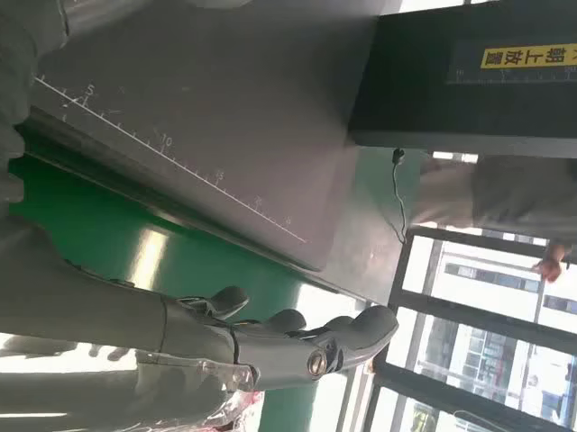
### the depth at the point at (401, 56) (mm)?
389 mm

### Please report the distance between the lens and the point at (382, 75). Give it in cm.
39.4 cm

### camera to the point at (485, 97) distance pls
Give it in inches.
13.4 in

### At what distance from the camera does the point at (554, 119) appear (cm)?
31.0 cm

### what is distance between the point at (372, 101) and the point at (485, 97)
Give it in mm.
103 mm

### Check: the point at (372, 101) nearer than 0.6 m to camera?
Yes

